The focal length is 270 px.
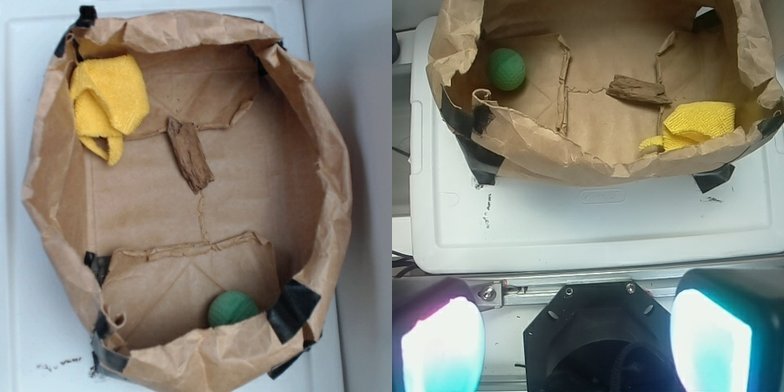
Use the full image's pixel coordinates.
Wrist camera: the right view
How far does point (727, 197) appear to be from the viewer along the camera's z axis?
29.2 centimetres

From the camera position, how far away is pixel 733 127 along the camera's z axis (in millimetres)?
223

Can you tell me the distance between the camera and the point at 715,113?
0.23 m

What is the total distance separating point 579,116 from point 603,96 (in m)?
0.03

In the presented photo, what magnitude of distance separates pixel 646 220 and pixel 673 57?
175mm

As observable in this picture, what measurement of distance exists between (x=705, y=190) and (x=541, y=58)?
0.731ft

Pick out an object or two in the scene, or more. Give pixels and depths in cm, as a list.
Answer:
- white lid [604, 220]: 27.9 cm

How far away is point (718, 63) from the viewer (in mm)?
273

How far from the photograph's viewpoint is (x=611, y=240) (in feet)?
0.91

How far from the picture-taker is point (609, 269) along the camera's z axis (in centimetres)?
27.2

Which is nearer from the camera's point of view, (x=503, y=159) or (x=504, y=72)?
(x=503, y=159)

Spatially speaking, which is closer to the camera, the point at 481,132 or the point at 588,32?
the point at 481,132

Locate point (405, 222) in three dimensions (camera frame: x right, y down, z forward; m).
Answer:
(-0.200, 0.029, 0.275)

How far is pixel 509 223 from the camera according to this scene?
0.888 ft

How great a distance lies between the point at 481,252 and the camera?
0.27m

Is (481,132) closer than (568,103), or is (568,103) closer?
(481,132)

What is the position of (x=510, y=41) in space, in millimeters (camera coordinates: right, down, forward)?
(-83, -166, 279)

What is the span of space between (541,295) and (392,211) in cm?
19.4
